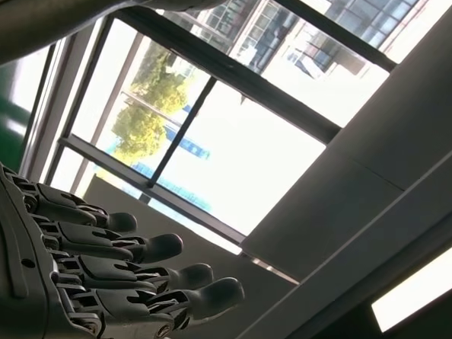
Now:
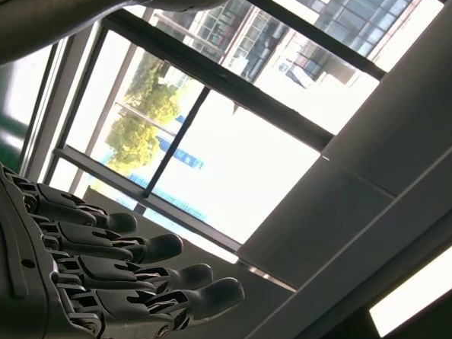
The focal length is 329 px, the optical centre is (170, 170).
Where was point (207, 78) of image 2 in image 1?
[214, 69]
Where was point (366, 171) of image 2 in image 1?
[373, 165]
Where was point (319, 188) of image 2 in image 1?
[325, 181]
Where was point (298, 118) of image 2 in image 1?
[305, 110]
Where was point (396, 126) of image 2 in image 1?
[406, 120]
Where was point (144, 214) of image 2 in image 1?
[149, 204]
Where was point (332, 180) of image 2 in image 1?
[338, 173]
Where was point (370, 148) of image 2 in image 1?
[379, 141]
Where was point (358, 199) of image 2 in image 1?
[365, 193]
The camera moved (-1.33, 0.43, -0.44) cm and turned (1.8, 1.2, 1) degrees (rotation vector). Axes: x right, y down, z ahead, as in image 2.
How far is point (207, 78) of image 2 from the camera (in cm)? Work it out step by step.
Same point in image 1: (214, 69)
Lens distortion: small
With the camera's turn undone = (214, 69) rotated by (-1.8, -1.2, -1) degrees = (205, 80)
Parallax in x = 205 - 207 = -2 px, too small to triangulate
Estimated depth: about 212.2 cm
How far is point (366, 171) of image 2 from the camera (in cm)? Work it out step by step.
Same point in image 1: (373, 165)
Lens distortion: small
With the camera's turn undone = (373, 165) rotated by (-1.8, -1.2, -1) degrees = (364, 172)
Parallax in x = 364 - 366 = -2 px, too small to triangulate
Estimated depth: about 201.5 cm
